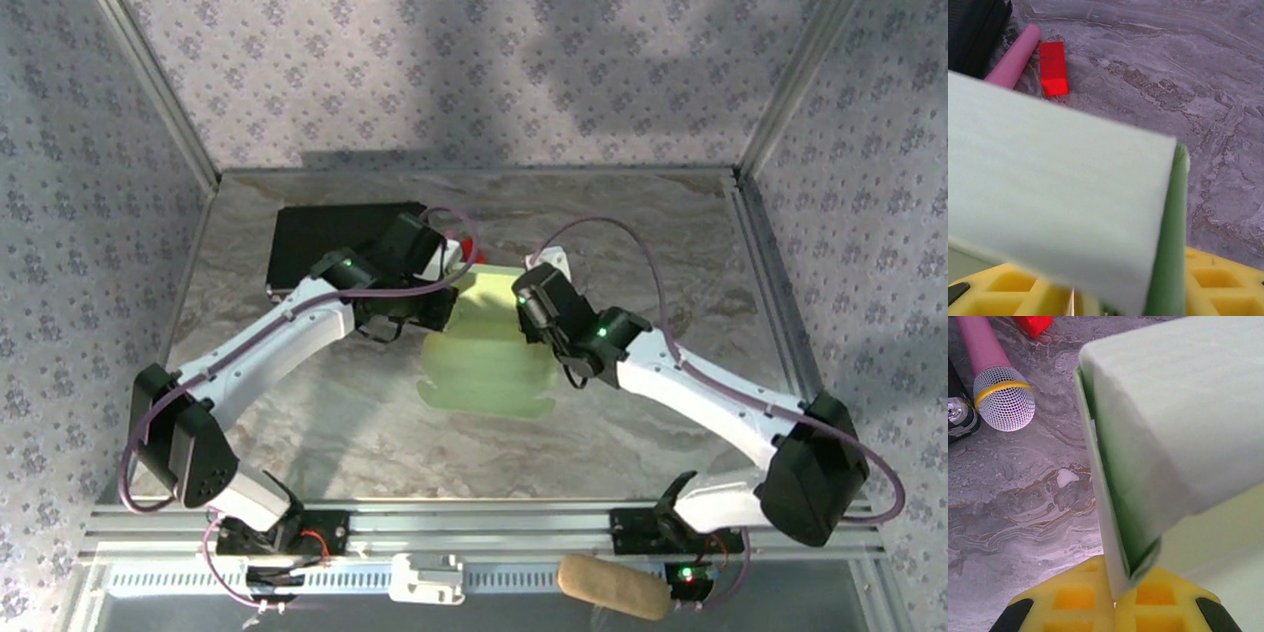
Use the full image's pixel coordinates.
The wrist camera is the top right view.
how much do we translate the arm in the plane normal to the approach direction to target the little red block @ (1054,68)
(in cm) Return JSON. Use signs: + is right and up. Answer: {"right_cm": -6.9, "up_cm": 3.9}
What is the depth gap between the gripper fingertips and the little red block @ (1054,68), along the approach direction only in cm? Return JSON. Answer: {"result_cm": 25.0}
